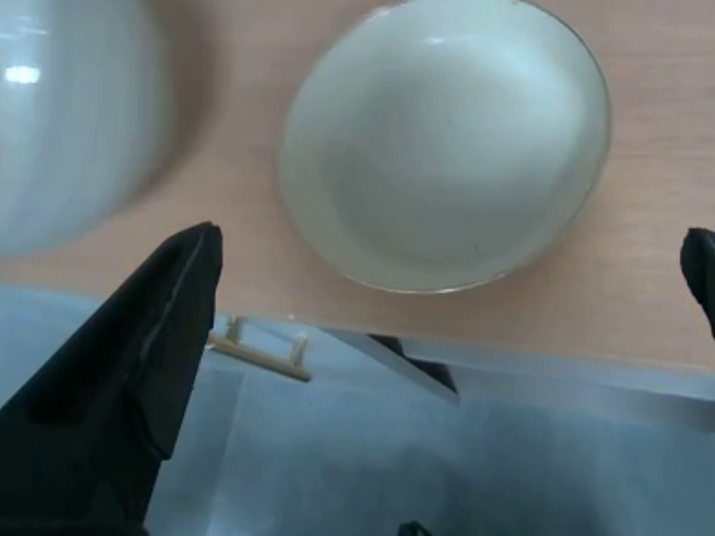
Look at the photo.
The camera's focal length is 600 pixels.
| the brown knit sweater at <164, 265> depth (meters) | No brown knit sweater in this image. |
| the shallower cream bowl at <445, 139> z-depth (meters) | 0.28 |
